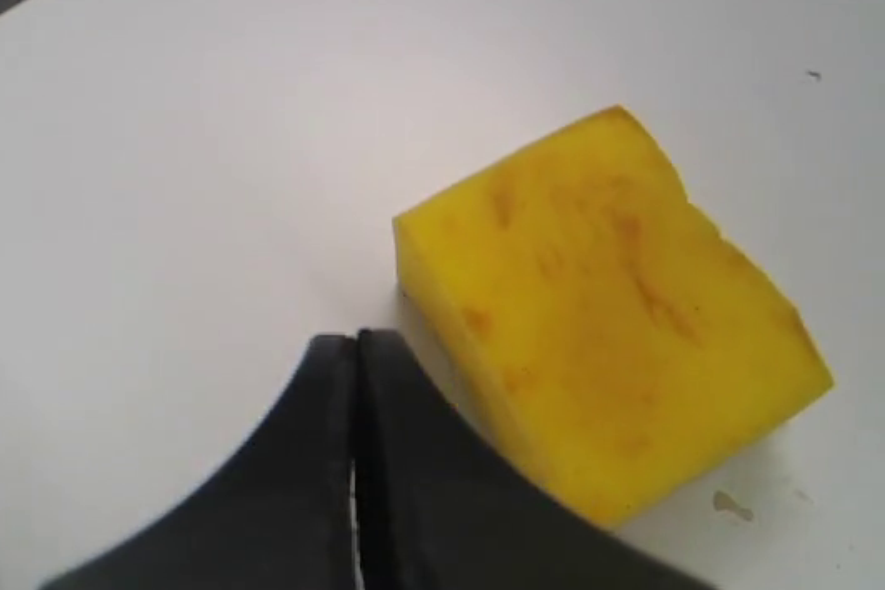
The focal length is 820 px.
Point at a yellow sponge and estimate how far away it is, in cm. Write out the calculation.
Pixel: (627, 350)
Edge pixels: (512, 155), (704, 471)
Size in the image = sqrt((704 - 512)^2 + (471 - 155)^2) = 370 px
Physical size: about 12.2 cm
Distance from the camera = focal length * physical size / size in the image = 820 * 12.2 / 370 = 27.0 cm
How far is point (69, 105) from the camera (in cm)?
39.5
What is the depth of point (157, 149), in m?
0.381
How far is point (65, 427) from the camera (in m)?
0.325
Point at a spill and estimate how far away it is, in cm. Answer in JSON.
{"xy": [724, 502], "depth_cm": 30.1}
